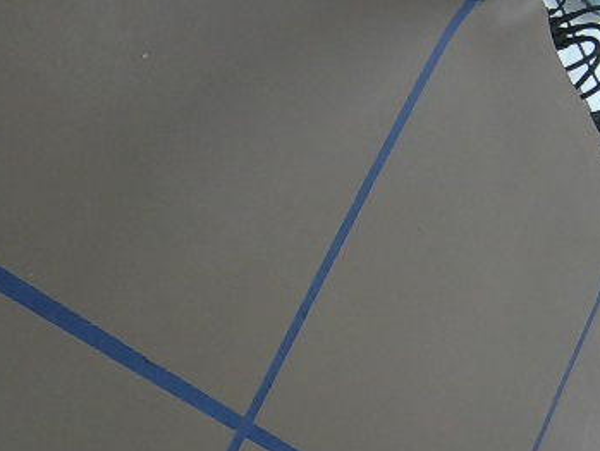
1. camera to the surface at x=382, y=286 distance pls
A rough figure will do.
roughly 58 cm
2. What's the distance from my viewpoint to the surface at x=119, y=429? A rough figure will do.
roughly 43 cm
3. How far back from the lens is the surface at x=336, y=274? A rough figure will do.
roughly 54 cm
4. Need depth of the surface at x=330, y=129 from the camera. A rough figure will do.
roughly 51 cm
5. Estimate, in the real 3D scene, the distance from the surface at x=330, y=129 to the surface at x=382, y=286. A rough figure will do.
roughly 13 cm
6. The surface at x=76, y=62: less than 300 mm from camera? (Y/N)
N
